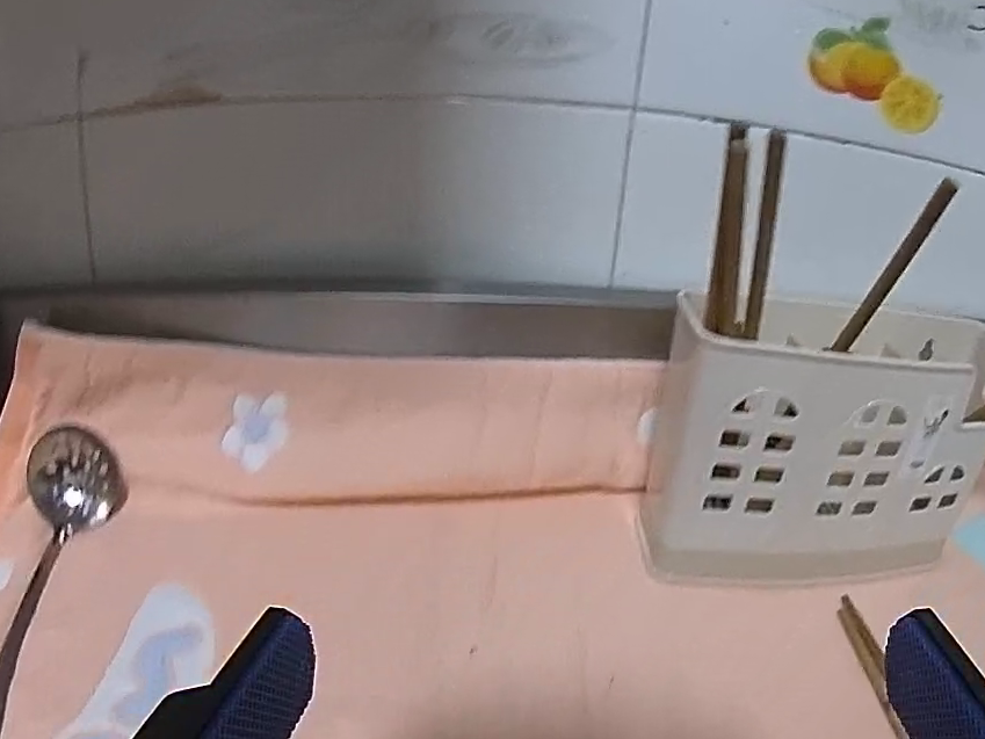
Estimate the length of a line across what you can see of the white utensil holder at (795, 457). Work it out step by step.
Real size ≈ 15.3 cm
Opposite edges: (811, 581), (832, 303)
Apparent size = √((832 − 811)² + (581 − 303)²) = 279 px
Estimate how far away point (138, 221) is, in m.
0.349
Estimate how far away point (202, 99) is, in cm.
32.3
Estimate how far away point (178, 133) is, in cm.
33.0
